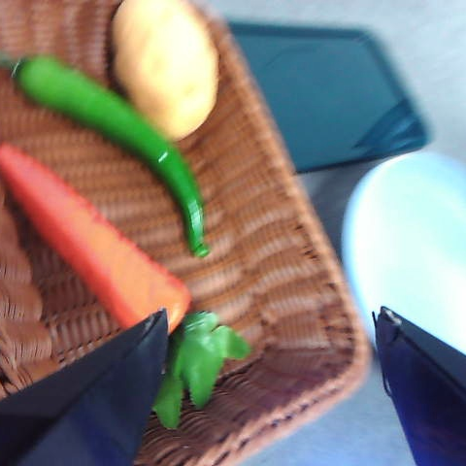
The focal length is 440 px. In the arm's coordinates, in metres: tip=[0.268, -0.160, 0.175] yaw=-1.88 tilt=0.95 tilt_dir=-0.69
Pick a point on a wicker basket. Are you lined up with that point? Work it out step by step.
Wicker basket: at (276, 281)
Where the gripper would land, going straight down: (151, 394)
Gap right in the image ≈ 0.070 m
Gap up in the image ≈ 0.074 m
Image right, in the arm's axes = (cos(yaw), sin(yaw)) = (cos(-1.88), sin(-1.88)) = (-0.304, -0.953)
Image up, in the arm's axes = (-sin(yaw), cos(yaw)) = (0.953, -0.304)
Move = gap right × image right + gap up × image up = 0.070 × (-0.304, -0.953) + 0.074 × (0.953, -0.304) = (0.049, -0.089) m
Target = tip + move = (0.268, -0.160) + (0.049, -0.089) = (0.317, -0.249) m
Distance to move = √(0.049² + (-0.089)²) = 0.102 m
Lined up (within 0.02 m)? 0.102 ≥ 0.02, so no
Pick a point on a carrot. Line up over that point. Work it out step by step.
Carrot: at (86, 244)
Where the gripper would land, going straight down: (151, 394)
Gap right in the image ≈ -0.050 m
Gap up in the image ≈ 0.069 m
Image right, in the arm's axes = (cos(yaw), sin(yaw)) = (cos(-1.88), sin(-1.88)) = (-0.304, -0.953)
Image up, in the arm's axes = (-sin(yaw), cos(yaw)) = (0.953, -0.304)
Move = gap right × image right + gap up × image up = -0.050 × (-0.304, -0.953) + 0.069 × (0.953, -0.304) = (0.081, 0.027) m
Target = tip + move = (0.268, -0.160) + (0.081, 0.027) = (0.349, -0.133) m
Distance to move = √(0.081² + 0.027²) = 0.085 m
Lined up already (within 0.02 m)? 0.085 ≥ 0.02, so no
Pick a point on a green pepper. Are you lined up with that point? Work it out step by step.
Green pepper: at (116, 121)
Where the gripper would land, going straight down: (151, 394)
Gap right in the image ≈ -0.049 m
Gap up in the image ≈ 0.153 m
Image right, in the arm's axes = (cos(yaw), sin(yaw)) = (cos(-1.88), sin(-1.88)) = (-0.304, -0.953)
Image up, in the arm's axes = (-sin(yaw), cos(yaw)) = (0.953, -0.304)
Move = gap right × image right + gap up × image up = -0.049 × (-0.304, -0.953) + 0.153 × (0.953, -0.304) = (0.161, 0.000) m
Target = tip + move = (0.268, -0.160) + (0.161, 0.000) = (0.429, -0.160) m
Distance to move = √(0.161² + 0.000²) = 0.161 m
Lined up (within 0.02 m)? 0.161 ≥ 0.02, so no
